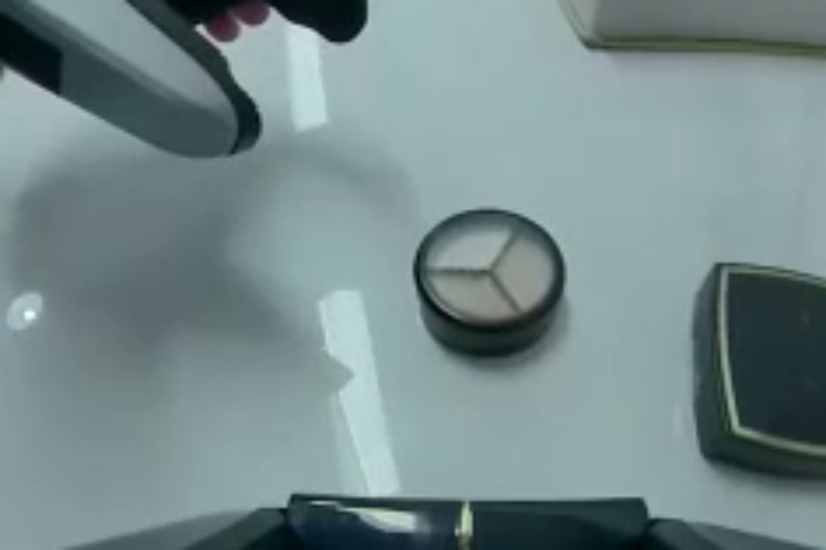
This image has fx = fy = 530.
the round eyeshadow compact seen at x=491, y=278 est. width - 0.05 meters.
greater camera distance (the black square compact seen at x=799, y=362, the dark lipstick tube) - The black square compact.
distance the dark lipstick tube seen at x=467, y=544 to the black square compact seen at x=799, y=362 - 0.12 meters.
